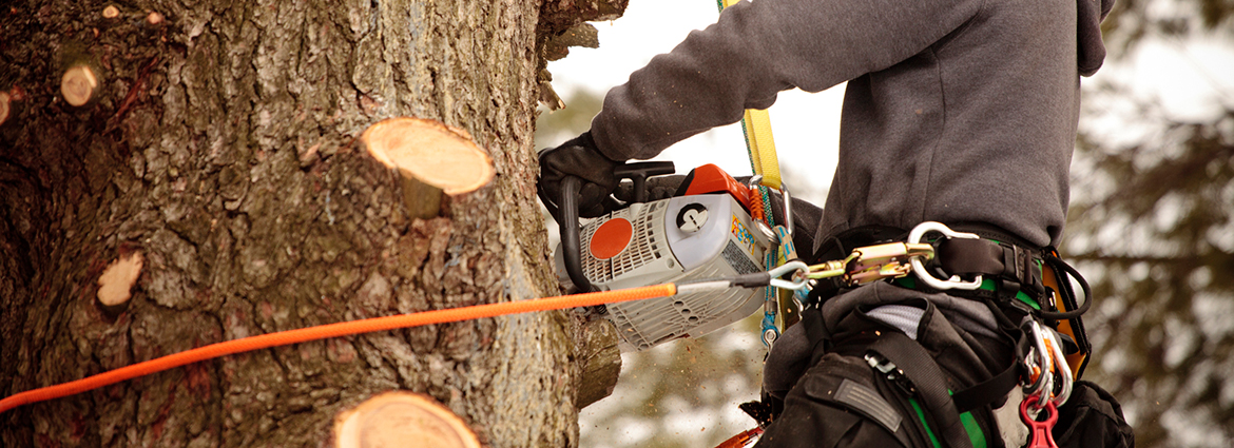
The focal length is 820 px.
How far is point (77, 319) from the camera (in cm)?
96.4
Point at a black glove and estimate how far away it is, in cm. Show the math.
Pixel: (581, 168)
Edge pixels: (544, 150), (609, 194)
Apparent span = sqrt((609 - 544)**2 + (194 - 150)**2) = 78 px
Physical span ~ 14.4 cm
Distance = focal length * physical span / apparent span = 820 * 14.4 / 78 = 151.4 cm
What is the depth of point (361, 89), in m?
1.049
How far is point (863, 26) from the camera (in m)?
1.247
